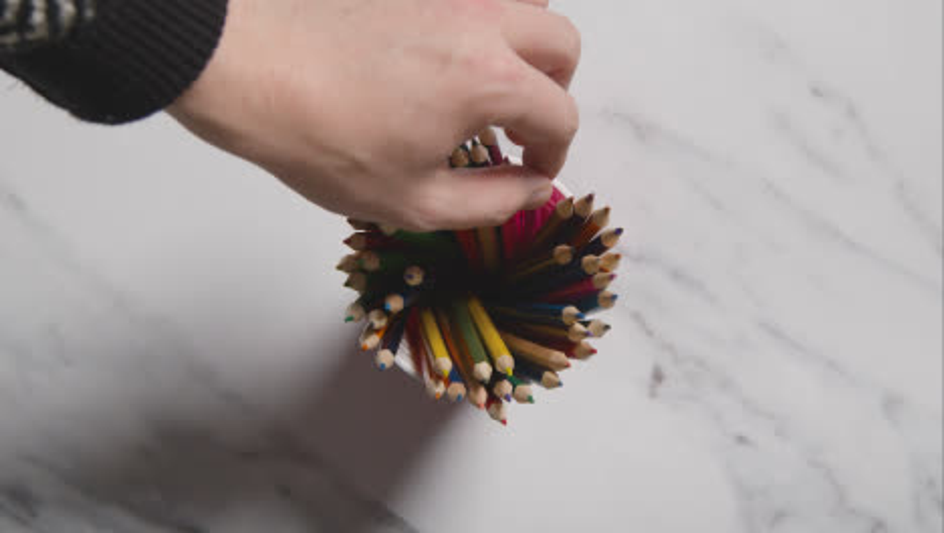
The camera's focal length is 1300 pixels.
How wide is the bundle of pencils at pixel [487, 295] from the gripper's point of view?
116 millimetres

Actual length of the pencil holder rim at pixel [404, 348], please.
106 millimetres

need width of the yellow pencil at pixel [491, 336]
6 millimetres

From this vantage point, how far off is the bundle of pencils at pixel [487, 295]?
590 millimetres

